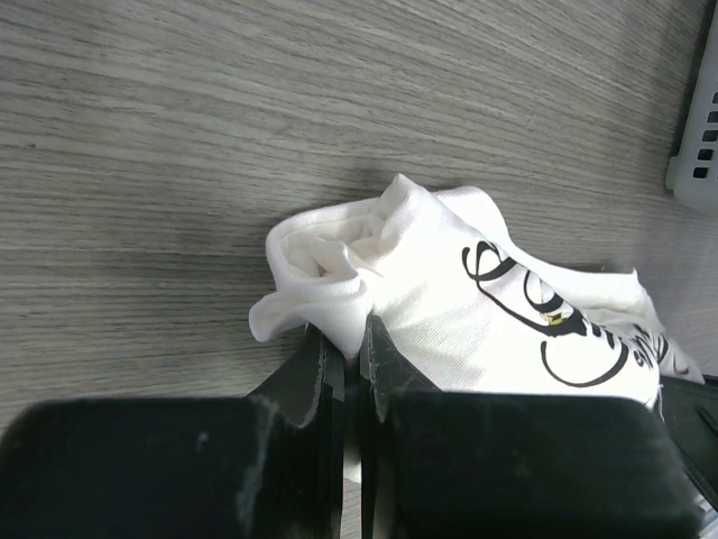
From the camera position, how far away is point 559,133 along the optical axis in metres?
0.210

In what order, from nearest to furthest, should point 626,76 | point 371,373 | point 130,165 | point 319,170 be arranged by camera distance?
1. point 371,373
2. point 130,165
3. point 319,170
4. point 626,76

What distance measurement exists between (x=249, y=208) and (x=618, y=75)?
206 mm

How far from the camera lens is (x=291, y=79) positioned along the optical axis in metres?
0.134

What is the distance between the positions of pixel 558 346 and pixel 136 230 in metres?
0.158

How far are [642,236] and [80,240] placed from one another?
0.307 meters

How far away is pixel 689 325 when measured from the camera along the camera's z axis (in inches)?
14.47

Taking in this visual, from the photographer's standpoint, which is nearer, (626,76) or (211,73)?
(211,73)

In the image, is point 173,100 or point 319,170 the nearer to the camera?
point 173,100

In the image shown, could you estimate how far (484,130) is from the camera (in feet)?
0.600

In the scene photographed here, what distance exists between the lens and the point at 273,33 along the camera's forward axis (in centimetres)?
12.8

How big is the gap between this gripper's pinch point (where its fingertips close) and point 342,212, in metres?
0.038

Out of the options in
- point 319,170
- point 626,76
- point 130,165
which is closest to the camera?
point 130,165

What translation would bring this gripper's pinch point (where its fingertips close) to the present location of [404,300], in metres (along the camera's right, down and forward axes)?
(0.018, -0.009, 0.001)

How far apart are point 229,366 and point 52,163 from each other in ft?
0.255

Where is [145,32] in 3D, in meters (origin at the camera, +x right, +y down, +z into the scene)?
(-0.055, -0.061, 0.111)

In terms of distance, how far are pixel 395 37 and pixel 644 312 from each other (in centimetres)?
21.9

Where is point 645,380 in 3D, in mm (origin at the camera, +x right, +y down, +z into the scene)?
(137, 52, 209)

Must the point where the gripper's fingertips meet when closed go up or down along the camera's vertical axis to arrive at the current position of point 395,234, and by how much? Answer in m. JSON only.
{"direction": "up", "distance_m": 0.031}

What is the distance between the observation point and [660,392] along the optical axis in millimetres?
228

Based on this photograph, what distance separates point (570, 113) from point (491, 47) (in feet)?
0.206

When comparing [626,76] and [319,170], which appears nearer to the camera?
[319,170]

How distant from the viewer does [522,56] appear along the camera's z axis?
0.184 metres

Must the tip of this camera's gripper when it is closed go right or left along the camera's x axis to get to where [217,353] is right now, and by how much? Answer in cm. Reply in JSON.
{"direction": "left", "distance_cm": 4.3}

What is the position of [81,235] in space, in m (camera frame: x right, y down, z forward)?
(-0.073, -0.010, 0.115)

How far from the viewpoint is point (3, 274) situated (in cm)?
10.8

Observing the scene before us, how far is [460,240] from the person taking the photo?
0.159 metres
